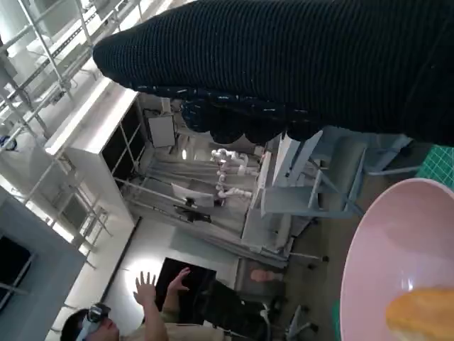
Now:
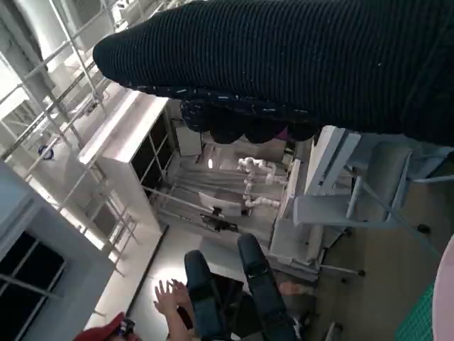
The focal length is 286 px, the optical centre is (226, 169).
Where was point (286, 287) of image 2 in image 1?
[258, 274]
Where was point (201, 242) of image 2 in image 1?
[174, 233]
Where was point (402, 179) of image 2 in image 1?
[358, 172]
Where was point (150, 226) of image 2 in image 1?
[122, 218]
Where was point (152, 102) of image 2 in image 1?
[124, 92]
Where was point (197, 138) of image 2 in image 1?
[170, 129]
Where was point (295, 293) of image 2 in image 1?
[266, 280]
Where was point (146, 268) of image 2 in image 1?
[118, 260]
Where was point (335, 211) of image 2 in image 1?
[300, 201]
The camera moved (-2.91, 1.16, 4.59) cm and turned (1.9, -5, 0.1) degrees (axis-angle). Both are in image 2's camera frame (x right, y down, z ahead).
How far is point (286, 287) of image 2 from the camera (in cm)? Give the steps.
In image 1: (258, 274)
Lens distortion: small
Without the rotation = (258, 274) rotated by (-1.9, 5, -0.1) degrees = (284, 286)
Parallax in x = 284 − 286 = -2 px, too small to triangulate
Estimated depth ≈ 378.7 cm
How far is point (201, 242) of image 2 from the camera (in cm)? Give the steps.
In image 1: (174, 233)
Lens distortion: small
Without the rotation = (174, 233) rotated by (-1.9, 5, -0.1) degrees = (199, 242)
Parallax in x = 199 − 201 = -2 px, too small to triangulate
Estimated depth ≈ 435.6 cm
